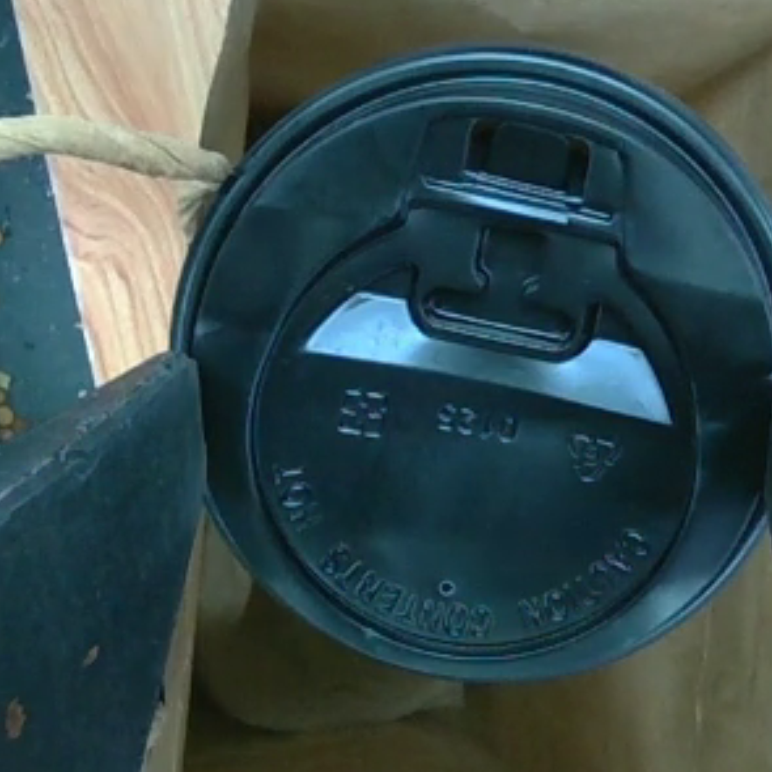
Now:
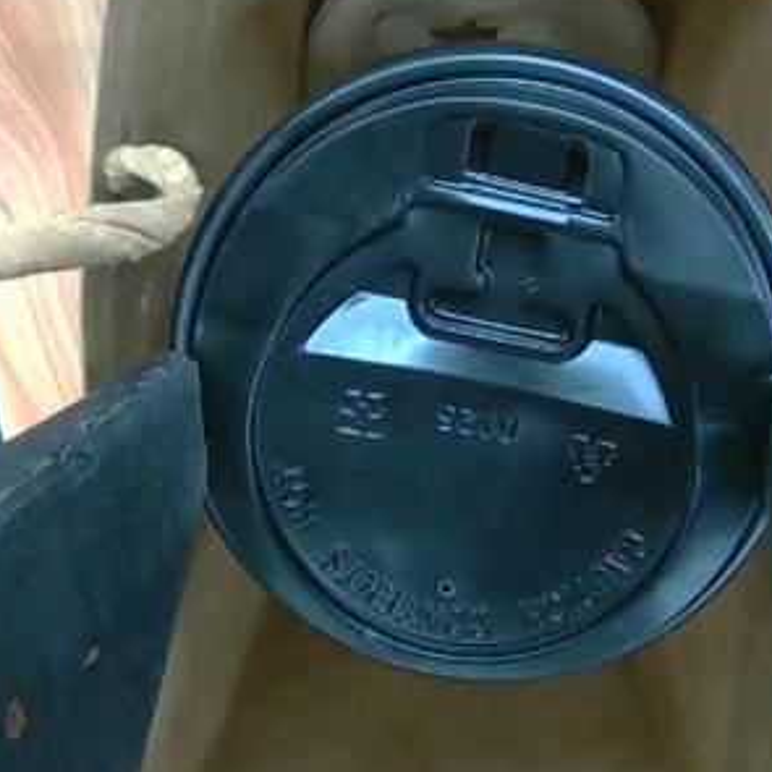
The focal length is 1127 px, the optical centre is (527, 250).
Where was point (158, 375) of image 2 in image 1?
on the gripper
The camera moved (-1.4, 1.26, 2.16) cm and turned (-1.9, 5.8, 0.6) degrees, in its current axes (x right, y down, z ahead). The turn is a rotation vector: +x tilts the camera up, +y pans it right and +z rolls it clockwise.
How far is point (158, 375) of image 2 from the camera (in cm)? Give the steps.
Match in image 1: it moves with the camera, so can't triangulate
Depth ≈ 13.4 cm
